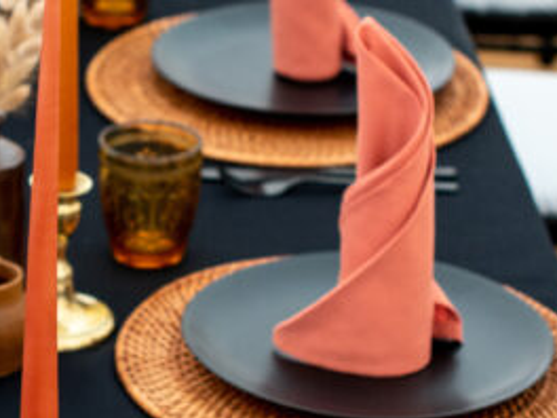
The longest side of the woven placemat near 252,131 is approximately 0.33m.
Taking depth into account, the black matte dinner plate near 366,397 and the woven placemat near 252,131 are 0.52m apart.
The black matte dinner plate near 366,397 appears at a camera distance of 1.99m.
